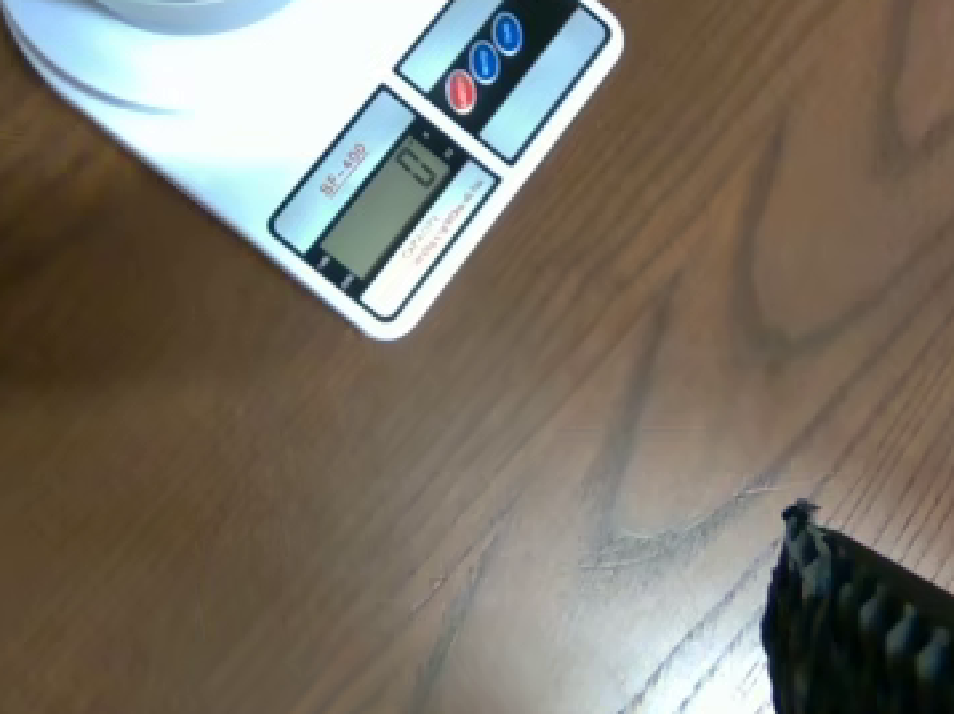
[request] Does the scale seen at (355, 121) lie closer than 20 inches to the tips of the claw?
[reply] Yes
